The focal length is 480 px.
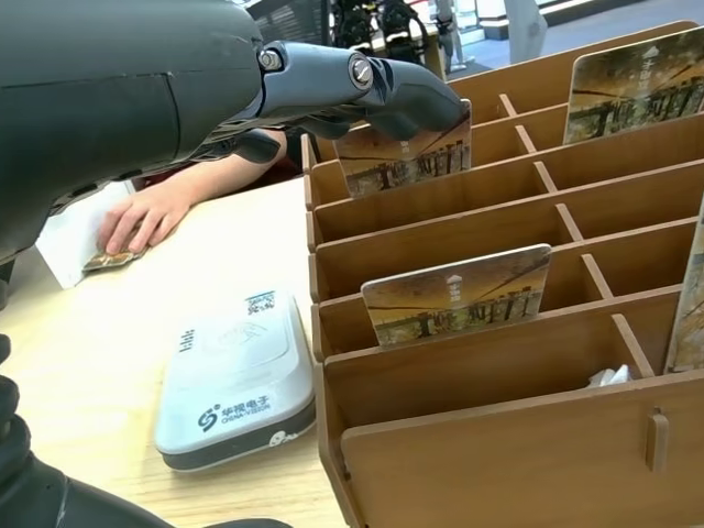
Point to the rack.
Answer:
(524, 429)

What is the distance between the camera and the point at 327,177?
0.663 ft

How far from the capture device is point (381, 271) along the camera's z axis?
0.177 m

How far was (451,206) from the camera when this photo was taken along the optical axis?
7.30 inches

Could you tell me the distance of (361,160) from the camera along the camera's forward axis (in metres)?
0.170

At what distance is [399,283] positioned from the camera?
0.120m

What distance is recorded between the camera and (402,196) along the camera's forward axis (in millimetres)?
183

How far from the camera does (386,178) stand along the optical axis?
17.8 cm

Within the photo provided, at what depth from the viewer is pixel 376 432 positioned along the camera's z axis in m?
0.130

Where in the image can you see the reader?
(232, 381)
